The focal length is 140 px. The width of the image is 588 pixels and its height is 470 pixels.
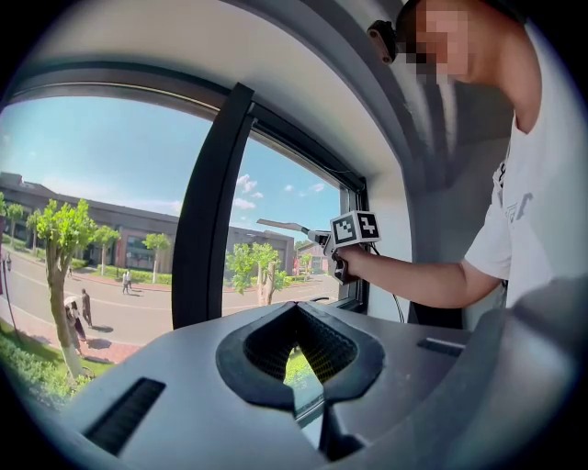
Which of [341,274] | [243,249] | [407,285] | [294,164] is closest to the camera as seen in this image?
[407,285]

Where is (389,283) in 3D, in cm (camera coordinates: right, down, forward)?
(20.3, 10.8, 25.4)

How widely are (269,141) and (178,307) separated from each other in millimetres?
617

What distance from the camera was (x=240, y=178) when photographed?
1.473ft

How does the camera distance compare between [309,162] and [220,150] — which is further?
[309,162]

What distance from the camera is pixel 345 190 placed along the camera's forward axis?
0.940 meters

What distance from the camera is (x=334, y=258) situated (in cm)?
31.1

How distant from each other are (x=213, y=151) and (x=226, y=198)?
5.35 inches

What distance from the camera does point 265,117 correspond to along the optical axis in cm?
42.4

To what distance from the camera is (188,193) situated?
0.883 ft

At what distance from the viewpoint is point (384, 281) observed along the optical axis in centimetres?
25.9

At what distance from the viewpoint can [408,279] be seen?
23.1 centimetres

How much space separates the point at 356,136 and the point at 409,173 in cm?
98.4

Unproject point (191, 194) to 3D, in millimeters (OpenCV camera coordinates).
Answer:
(-236, -89, 273)

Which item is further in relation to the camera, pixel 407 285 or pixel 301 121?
pixel 301 121

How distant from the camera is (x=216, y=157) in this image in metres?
0.314

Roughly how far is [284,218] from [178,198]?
1.254 feet

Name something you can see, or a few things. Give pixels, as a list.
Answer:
- squeegee (280, 225)
